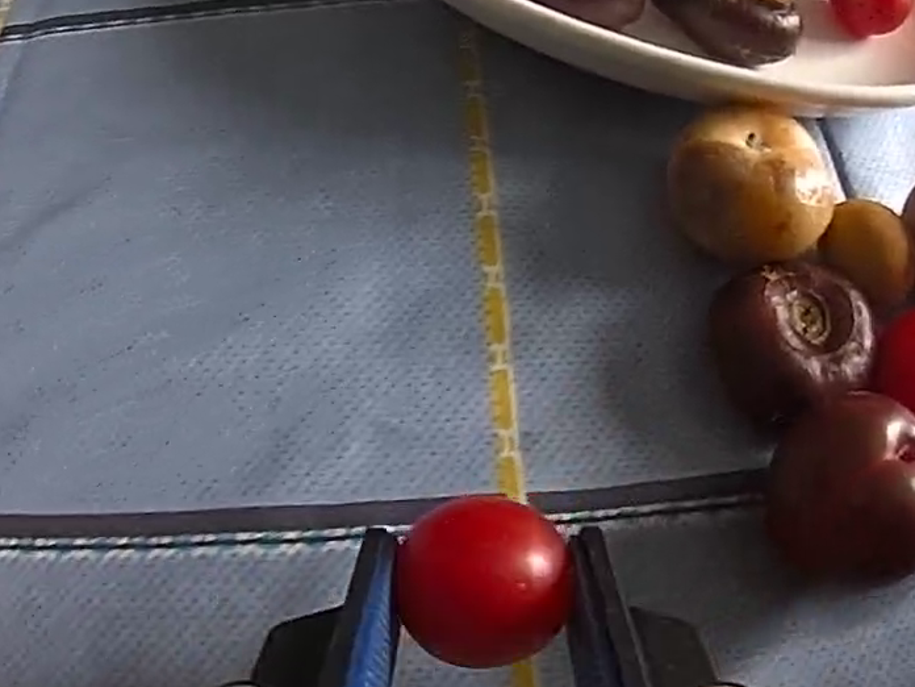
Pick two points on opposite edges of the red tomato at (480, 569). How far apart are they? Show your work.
Physical span ≈ 2.5 cm
Endpoints: (475, 497), (489, 668)
Span in pixels = √((489 - 475)² + (668 - 497)²) = 172 px
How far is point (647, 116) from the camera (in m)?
0.219
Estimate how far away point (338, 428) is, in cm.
17.1
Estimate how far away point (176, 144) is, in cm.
20.2
